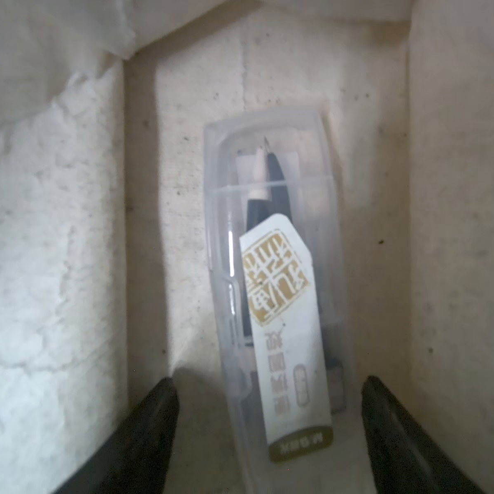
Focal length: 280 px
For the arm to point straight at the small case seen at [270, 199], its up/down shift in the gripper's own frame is 5.6 centimeters up.
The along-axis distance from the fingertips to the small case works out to 3.3 centimeters.
